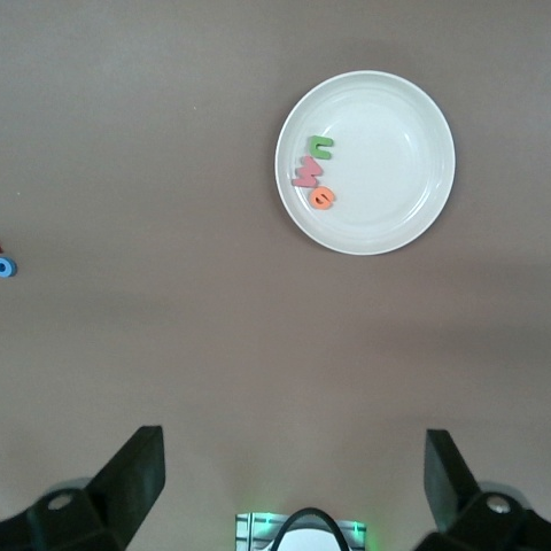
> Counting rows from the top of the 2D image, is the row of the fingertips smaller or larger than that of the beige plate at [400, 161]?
larger
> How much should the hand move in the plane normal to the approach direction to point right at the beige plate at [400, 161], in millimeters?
right 96 mm, then up 151 mm
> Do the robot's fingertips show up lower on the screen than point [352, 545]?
no
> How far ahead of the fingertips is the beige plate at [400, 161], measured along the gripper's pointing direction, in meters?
0.360 m
